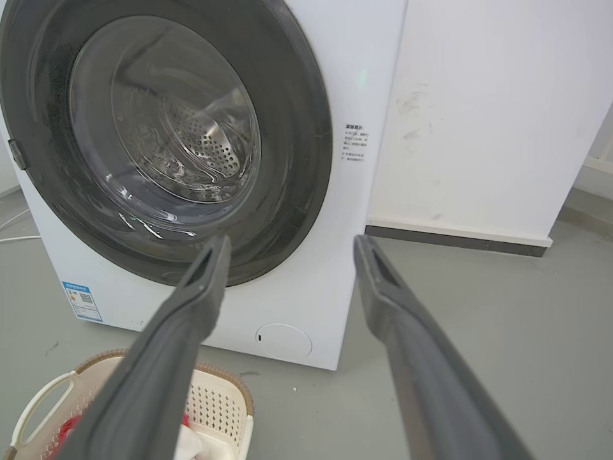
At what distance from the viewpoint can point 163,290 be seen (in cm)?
59.8

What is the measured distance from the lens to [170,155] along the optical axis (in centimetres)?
51.0

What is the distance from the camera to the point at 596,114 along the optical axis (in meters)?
0.875

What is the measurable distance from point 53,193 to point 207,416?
458mm

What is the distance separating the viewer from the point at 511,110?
899 mm

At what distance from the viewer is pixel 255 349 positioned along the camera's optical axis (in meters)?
0.656

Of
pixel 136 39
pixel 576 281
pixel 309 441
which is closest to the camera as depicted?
pixel 136 39

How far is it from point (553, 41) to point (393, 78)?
744 millimetres

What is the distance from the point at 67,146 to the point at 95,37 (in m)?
0.173

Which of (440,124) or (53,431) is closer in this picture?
(53,431)

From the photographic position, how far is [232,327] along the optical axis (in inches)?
24.71

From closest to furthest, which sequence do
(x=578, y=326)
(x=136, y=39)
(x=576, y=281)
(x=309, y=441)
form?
(x=136, y=39), (x=309, y=441), (x=578, y=326), (x=576, y=281)

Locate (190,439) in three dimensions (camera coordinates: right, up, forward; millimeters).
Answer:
(-186, -336, 491)

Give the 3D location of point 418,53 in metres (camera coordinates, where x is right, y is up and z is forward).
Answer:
(0.298, 0.475, 0.856)

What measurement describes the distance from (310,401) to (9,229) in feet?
3.930

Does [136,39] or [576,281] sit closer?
[136,39]

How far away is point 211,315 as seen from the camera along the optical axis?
3.48 inches

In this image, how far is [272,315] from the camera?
594 mm

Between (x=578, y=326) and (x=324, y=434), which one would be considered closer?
(x=324, y=434)

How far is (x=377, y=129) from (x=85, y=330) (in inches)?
30.62

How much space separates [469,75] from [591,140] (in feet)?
1.308

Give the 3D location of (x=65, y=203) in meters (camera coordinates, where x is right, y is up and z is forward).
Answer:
(-0.402, 0.044, 0.493)

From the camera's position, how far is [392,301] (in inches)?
3.21
